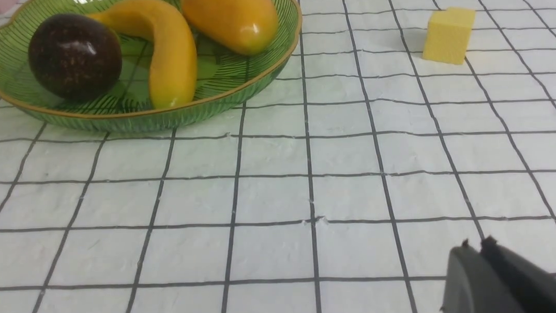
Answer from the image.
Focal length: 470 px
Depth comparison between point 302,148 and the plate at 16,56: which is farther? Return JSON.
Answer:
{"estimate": "plate at 16,56"}
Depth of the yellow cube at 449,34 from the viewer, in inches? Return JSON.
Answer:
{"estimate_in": 15.3}
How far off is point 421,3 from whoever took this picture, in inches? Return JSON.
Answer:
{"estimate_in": 19.0}
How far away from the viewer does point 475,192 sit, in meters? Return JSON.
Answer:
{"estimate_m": 0.293}
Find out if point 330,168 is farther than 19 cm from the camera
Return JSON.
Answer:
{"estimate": true}
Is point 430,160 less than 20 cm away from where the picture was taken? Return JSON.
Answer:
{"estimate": false}
